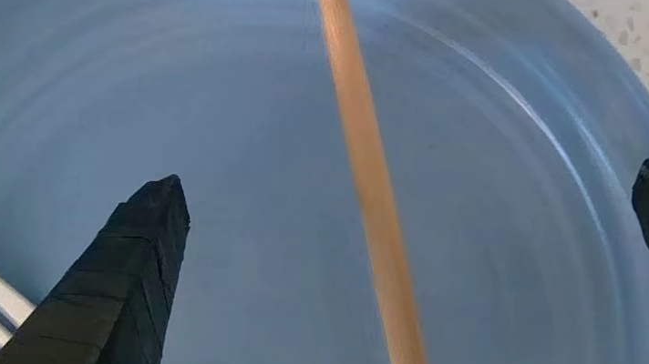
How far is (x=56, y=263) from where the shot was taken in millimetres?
142

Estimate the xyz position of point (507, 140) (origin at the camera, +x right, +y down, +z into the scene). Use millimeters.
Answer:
(47, -11, 150)

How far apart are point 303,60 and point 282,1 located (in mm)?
15

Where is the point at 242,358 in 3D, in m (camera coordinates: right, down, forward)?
(-0.021, 0.044, 0.148)

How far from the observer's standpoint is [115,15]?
14.8 cm

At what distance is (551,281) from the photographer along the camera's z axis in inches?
5.78

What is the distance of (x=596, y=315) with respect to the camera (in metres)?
0.146

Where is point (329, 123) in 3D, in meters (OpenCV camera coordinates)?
(0.001, -0.015, 0.150)

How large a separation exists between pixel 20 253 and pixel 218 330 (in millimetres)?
49

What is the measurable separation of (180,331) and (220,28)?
0.076 metres

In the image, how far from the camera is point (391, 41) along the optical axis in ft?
0.491

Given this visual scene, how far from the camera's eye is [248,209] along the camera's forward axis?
0.151 meters

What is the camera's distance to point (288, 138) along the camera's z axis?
15.0 centimetres

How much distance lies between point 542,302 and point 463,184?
0.036 metres

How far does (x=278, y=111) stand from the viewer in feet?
0.493

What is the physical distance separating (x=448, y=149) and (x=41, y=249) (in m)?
0.101

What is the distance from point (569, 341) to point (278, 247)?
0.255ft

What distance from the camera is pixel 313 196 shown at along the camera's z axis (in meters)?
0.151
